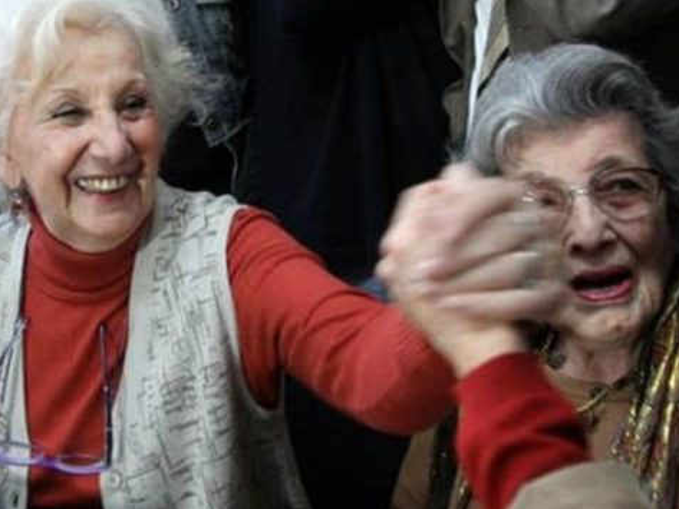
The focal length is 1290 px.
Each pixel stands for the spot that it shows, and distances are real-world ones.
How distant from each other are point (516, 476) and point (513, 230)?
0.69 feet

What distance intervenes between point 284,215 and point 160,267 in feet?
2.53

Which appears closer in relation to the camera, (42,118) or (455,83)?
(42,118)

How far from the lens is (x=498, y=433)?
3.12 ft

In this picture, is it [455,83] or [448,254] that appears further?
[455,83]

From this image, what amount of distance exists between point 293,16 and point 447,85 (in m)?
0.33

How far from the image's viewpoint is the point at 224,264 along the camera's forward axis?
1839 millimetres

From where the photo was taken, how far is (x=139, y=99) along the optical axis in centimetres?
189

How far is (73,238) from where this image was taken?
6.15 feet

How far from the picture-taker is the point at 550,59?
1878 mm

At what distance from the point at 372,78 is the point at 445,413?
1.05m

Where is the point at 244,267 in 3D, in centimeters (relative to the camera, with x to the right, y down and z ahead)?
(-14, 2, 183)

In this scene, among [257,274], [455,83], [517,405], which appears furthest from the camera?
[455,83]

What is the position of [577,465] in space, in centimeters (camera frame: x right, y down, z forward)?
(17, 15, 94)

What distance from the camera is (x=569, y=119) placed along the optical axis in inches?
73.3

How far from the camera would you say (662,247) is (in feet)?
6.17

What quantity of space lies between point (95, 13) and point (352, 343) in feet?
2.11

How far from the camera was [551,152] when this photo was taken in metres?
1.86

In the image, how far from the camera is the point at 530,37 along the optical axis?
2061mm

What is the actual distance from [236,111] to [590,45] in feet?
3.24

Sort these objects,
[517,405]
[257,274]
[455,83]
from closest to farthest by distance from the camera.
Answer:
[517,405], [257,274], [455,83]

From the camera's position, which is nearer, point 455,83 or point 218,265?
point 218,265

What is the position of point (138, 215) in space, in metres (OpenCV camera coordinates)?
(-0.29, -0.06, 1.86)
